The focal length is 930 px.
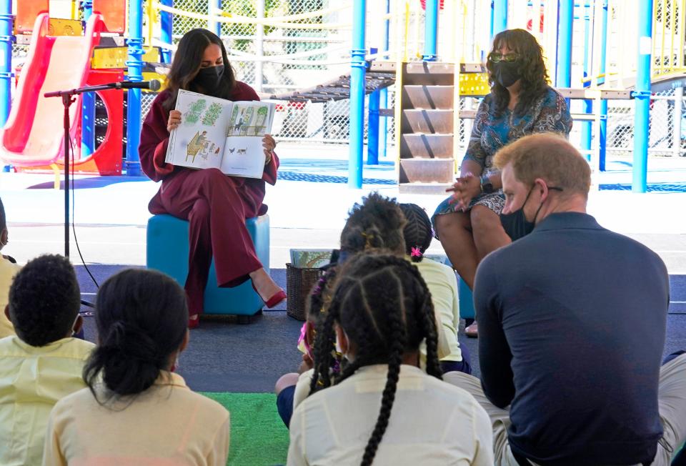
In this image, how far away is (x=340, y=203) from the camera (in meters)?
10.6

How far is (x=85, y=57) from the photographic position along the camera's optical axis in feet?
41.1

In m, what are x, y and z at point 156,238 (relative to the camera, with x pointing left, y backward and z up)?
(0.98, -4.86, -0.03)

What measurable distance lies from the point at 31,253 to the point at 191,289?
2.72m

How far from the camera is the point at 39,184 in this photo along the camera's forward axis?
39.6ft

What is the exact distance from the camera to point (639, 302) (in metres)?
2.18

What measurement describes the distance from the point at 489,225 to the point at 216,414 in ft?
8.63

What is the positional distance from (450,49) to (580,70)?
2.34m

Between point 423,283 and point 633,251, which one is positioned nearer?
point 423,283

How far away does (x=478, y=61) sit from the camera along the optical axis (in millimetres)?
12844

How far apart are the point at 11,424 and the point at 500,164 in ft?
4.96

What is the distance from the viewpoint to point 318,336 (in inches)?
78.2

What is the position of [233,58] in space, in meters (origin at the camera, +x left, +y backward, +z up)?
(2.08, -17.55, 3.31)

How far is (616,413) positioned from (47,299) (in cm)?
139

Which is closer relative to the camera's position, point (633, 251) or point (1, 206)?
point (633, 251)

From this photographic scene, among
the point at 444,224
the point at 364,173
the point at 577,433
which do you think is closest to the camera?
the point at 577,433

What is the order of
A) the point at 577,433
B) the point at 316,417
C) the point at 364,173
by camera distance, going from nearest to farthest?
1. the point at 316,417
2. the point at 577,433
3. the point at 364,173

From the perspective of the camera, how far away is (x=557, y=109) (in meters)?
4.46

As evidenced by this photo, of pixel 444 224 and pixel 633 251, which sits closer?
pixel 633 251

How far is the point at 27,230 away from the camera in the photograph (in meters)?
8.18

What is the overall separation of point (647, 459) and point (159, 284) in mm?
1248

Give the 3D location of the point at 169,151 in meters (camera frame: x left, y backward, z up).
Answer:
(0.89, -4.73, 0.42)

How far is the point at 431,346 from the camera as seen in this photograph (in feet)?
6.08
